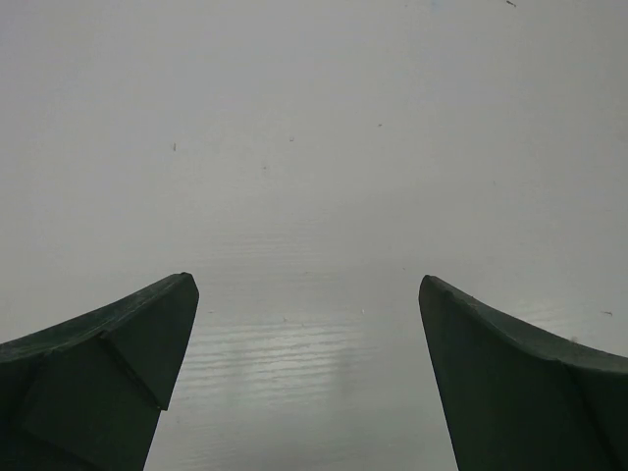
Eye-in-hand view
Compared with the surface at 462,324, is the surface at 11,144 farther from the camera? Answer yes or no.
Yes.
what depth is the surface at 491,78 at
[mm] Leave out the unit.
358
What's the distance to the surface at 50,390 from the camera position (mm)? Leave out the unit.
72
distance from camera to the surface at 38,130 (mm)? Leave out the unit.
300
Looking at this photo, what's the depth of the surface at 465,197 (mm)? Leave out the unit.
304
Depth of the surface at 327,90 from the viewer (mm)? Leave out the unit.
337
